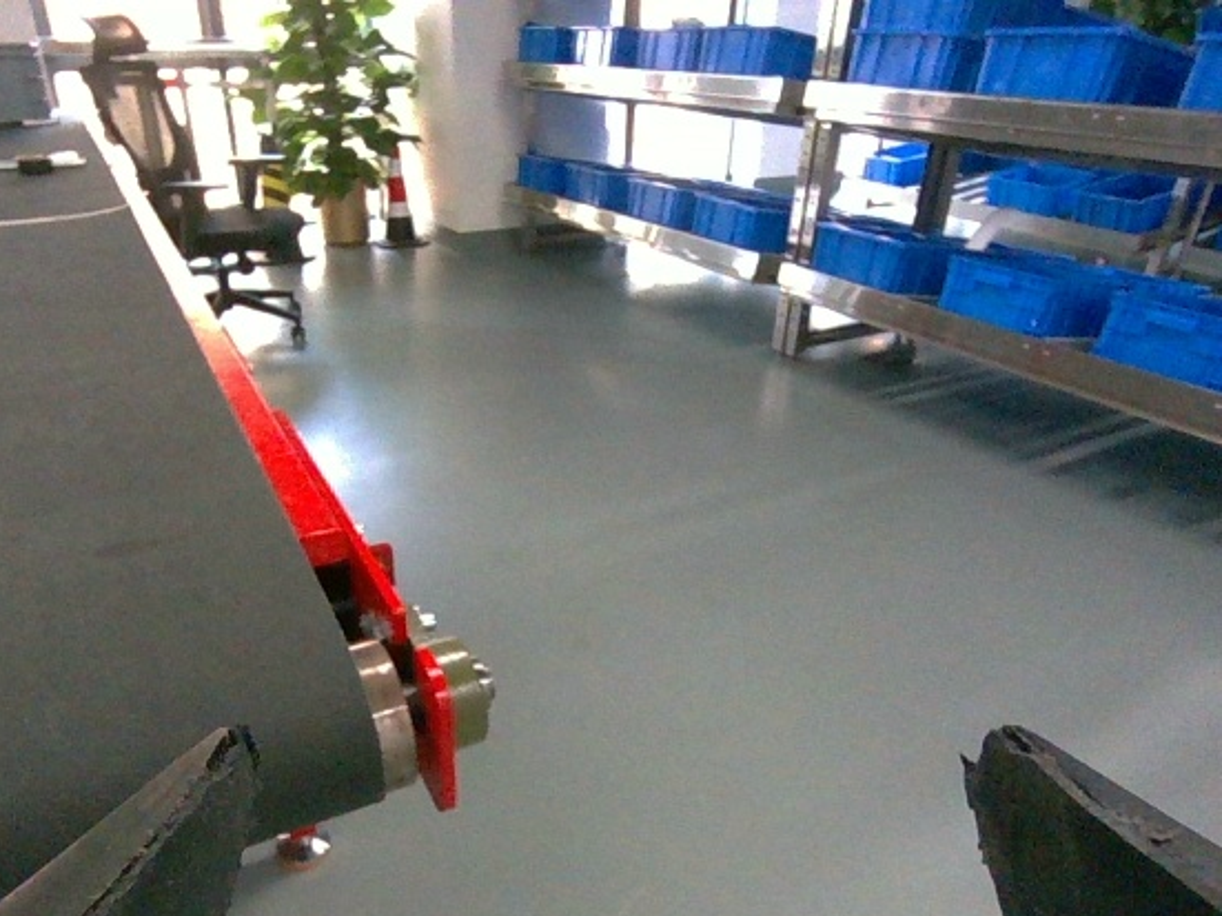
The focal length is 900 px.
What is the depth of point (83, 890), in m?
0.073
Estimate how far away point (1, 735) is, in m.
0.420
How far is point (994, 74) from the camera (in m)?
2.233
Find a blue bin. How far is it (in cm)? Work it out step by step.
Position in the image: (890, 56)
Edge pixels: (852, 55), (978, 65)
Span in the image = sqrt((978 - 852)^2 + (65 - 55)^2) = 126 px
Physical span: about 35.8 cm
Depth = focal length * physical span / span in the image = 900 * 35.8 / 126 = 255.7 cm
